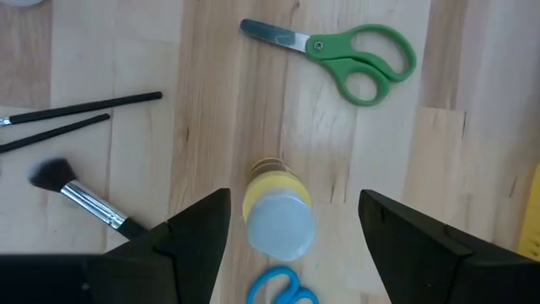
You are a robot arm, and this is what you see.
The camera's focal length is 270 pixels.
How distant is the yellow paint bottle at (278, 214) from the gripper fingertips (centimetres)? 1.2 centimetres.
